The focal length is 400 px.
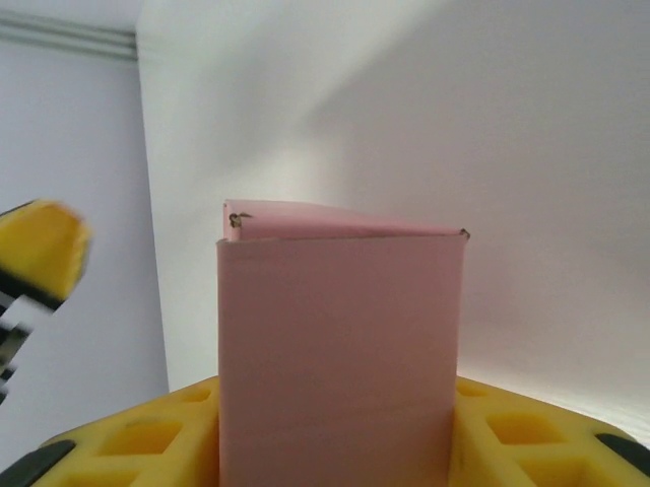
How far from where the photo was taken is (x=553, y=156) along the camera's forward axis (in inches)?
5.14

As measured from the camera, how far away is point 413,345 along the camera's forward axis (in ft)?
0.222

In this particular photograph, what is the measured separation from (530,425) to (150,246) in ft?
2.251

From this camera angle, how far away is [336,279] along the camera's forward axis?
63 mm

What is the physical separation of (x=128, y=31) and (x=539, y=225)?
72.8 centimetres

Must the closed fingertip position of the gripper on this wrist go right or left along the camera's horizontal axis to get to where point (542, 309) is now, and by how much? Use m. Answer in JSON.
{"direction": "right", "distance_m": 0.074}

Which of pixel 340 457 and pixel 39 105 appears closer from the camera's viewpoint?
pixel 340 457

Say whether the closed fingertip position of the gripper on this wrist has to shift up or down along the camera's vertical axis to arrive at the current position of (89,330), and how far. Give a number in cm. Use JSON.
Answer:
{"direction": "down", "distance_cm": 10.1}

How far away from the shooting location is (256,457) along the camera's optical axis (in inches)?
2.53

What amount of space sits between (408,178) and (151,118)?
0.525 m

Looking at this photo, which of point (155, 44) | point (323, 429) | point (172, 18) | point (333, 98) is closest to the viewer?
point (323, 429)

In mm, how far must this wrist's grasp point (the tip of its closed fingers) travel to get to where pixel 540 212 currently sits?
95

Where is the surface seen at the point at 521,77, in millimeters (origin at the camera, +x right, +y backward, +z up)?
(68, -137, 58)

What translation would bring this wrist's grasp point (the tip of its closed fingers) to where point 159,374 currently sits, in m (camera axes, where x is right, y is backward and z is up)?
(-0.284, -0.573, -0.188)

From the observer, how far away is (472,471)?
0.062 metres

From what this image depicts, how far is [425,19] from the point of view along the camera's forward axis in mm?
169

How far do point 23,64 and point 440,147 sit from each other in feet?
2.264

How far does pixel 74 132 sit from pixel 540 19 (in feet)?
2.243

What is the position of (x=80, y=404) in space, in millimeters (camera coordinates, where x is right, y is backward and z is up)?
(-378, -602, -248)

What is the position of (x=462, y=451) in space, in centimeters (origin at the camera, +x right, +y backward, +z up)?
(2.3, -6.6, -3.5)

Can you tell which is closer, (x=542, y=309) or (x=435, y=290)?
(x=435, y=290)

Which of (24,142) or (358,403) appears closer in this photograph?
(358,403)

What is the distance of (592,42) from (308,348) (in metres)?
0.127

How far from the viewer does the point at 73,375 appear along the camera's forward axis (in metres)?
0.598

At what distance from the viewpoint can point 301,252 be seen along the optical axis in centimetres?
6.1

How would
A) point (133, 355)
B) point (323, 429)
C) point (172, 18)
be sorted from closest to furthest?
point (323, 429) < point (172, 18) < point (133, 355)

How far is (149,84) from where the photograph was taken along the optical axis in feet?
1.913
